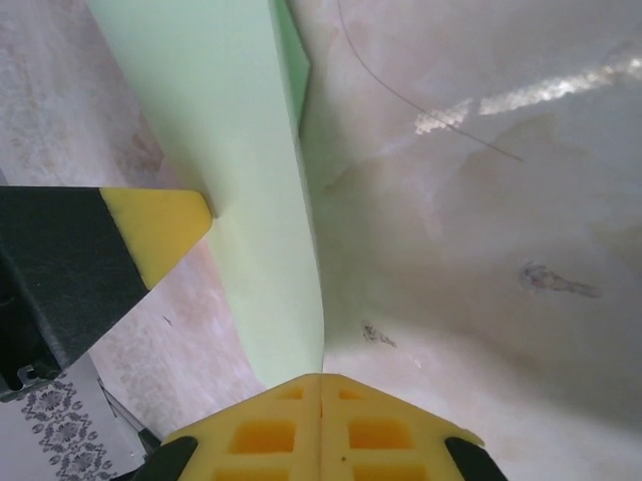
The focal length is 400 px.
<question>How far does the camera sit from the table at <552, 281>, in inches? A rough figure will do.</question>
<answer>That's 3 in.</answer>
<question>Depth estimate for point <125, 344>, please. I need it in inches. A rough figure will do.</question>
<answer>It's about 15 in away.</answer>
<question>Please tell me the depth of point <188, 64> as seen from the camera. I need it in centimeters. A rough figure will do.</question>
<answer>13 cm, roughly.</answer>
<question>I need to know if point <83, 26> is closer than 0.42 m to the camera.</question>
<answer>Yes.</answer>
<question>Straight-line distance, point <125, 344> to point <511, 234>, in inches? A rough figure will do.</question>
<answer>Around 15 in.</answer>
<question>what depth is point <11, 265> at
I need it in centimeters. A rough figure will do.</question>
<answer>10 cm or so.</answer>
